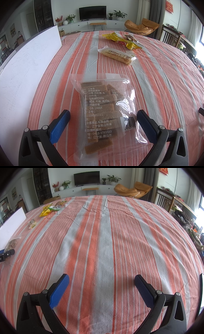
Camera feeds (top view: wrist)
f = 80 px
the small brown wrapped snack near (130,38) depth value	259 mm.
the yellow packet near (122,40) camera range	233 mm.
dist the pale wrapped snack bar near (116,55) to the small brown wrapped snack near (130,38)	160 mm.
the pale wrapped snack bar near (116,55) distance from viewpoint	184 mm.
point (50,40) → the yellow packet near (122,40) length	245 mm.
